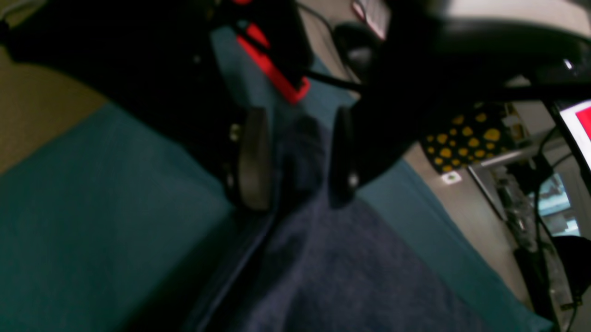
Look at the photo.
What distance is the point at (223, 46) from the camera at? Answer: 154 millimetres
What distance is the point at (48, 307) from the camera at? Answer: 62 millimetres
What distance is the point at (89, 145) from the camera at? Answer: 85 millimetres
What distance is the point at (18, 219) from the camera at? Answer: 65 millimetres
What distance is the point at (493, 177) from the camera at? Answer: 723 millimetres
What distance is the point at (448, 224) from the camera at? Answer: 307 millimetres
